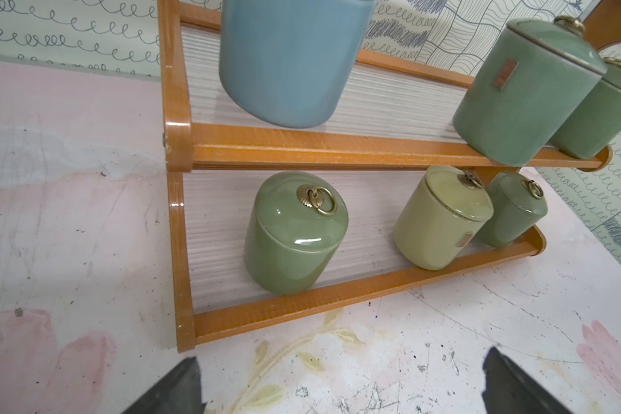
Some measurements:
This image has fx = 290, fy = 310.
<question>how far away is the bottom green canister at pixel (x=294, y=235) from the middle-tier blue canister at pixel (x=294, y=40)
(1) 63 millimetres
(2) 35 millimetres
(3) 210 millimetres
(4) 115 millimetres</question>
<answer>(4)</answer>
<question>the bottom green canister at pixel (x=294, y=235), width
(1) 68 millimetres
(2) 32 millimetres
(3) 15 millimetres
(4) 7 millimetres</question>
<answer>(1)</answer>
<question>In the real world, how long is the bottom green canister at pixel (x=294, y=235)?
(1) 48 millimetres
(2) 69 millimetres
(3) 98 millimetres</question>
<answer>(3)</answer>
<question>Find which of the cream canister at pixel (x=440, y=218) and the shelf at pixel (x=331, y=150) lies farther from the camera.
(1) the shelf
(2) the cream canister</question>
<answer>(2)</answer>
